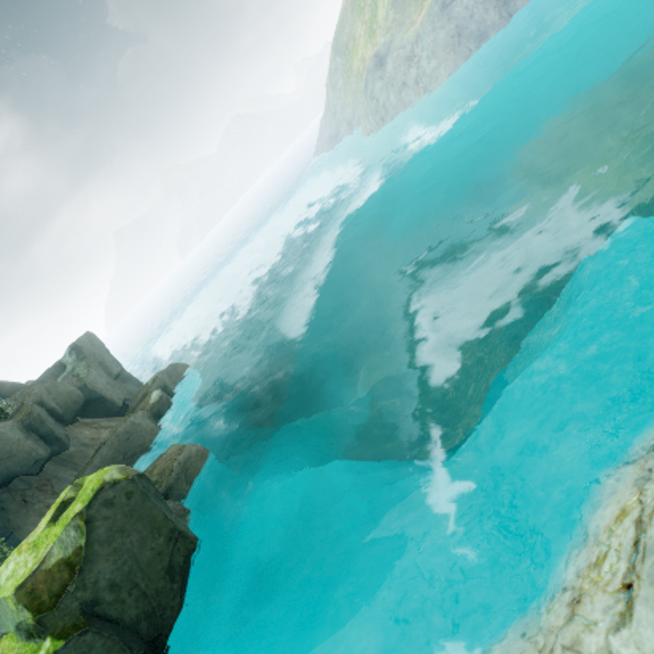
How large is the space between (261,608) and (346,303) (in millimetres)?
31238

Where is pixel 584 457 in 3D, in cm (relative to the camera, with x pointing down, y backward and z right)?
(157, -592, 307)

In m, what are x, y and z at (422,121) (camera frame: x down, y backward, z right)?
(-13.28, -34.99, 6.30)

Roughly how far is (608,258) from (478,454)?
3973mm

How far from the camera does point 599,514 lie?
4.92 meters

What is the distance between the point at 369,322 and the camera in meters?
33.9

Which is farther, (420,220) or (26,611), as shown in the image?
(420,220)

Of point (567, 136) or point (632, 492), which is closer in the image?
point (632, 492)

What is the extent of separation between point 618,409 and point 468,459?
286 cm

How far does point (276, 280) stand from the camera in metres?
65.2

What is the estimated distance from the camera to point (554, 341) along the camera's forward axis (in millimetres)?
8164

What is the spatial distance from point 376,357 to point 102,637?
2175 centimetres

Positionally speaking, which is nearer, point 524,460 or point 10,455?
point 524,460

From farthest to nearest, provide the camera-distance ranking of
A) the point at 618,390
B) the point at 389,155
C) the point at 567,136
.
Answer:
the point at 389,155 > the point at 567,136 > the point at 618,390

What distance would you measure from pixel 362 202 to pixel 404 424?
28.4 meters

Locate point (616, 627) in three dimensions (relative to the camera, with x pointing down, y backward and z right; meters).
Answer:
(2.40, -3.82, 2.31)

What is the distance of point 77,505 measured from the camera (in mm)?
8587

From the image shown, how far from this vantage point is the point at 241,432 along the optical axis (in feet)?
80.4

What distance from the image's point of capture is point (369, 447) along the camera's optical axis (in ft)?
61.0

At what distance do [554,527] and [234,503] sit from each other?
400 inches

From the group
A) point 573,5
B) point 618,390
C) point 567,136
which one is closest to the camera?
point 618,390

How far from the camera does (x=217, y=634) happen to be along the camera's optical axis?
9821 mm

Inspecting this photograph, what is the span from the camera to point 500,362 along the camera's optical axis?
16078mm
